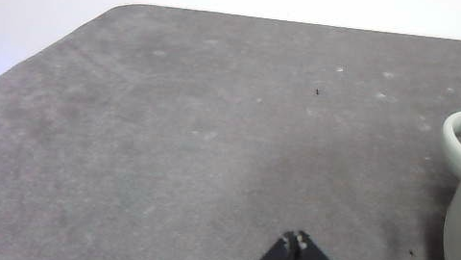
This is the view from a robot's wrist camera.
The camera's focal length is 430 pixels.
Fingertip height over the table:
12cm
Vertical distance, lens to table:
22cm
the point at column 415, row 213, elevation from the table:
0cm
